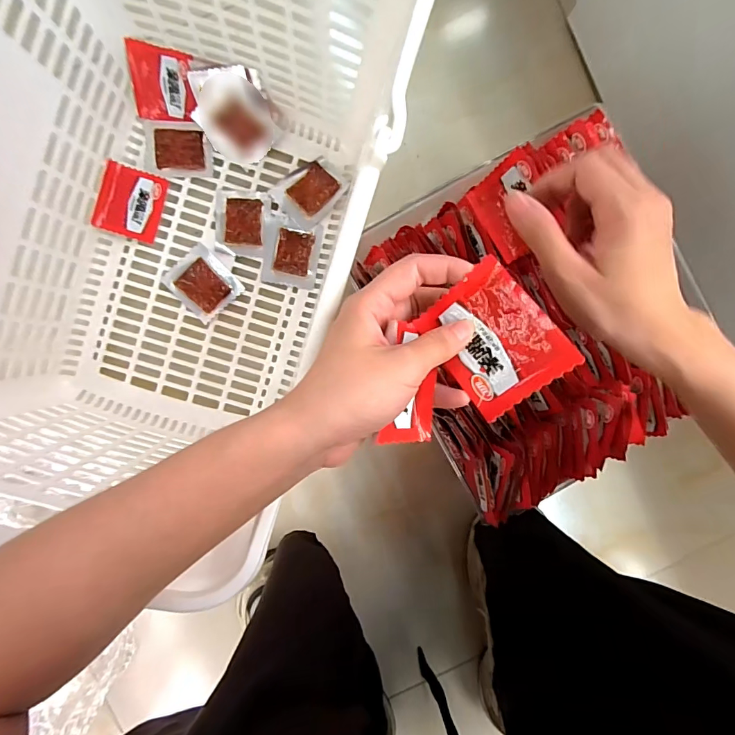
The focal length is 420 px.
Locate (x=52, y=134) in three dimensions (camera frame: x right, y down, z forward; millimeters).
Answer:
(-269, -198, 359)

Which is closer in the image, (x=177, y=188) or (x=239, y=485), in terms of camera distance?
(x=239, y=485)

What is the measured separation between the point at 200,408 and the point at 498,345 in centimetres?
34.6

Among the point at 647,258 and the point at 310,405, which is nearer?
the point at 310,405

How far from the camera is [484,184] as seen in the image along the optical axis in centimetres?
35.6

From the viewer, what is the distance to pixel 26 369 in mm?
403

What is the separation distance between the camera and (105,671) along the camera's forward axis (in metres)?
0.464

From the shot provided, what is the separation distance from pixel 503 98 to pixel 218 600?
563mm

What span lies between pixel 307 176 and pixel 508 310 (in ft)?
1.051

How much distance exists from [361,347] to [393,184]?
322 millimetres

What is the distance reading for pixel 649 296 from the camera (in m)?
0.238

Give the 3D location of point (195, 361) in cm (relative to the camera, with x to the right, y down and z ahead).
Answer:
(-18.7, -0.6, 45.7)

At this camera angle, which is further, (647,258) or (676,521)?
(676,521)

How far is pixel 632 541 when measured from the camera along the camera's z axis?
0.506 m

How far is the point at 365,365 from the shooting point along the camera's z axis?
0.199 meters

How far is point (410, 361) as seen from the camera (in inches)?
8.02

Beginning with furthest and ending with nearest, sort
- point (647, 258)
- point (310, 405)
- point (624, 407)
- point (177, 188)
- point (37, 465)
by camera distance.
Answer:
1. point (177, 188)
2. point (624, 407)
3. point (37, 465)
4. point (647, 258)
5. point (310, 405)

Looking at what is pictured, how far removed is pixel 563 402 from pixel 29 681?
15.76 inches

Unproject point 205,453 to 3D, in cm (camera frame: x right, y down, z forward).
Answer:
(-7.8, 4.1, 20.3)

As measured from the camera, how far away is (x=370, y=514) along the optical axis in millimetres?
487

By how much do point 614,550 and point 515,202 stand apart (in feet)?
1.488

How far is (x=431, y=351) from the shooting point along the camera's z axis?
215 mm

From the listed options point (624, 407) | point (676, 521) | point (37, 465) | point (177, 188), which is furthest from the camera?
point (676, 521)
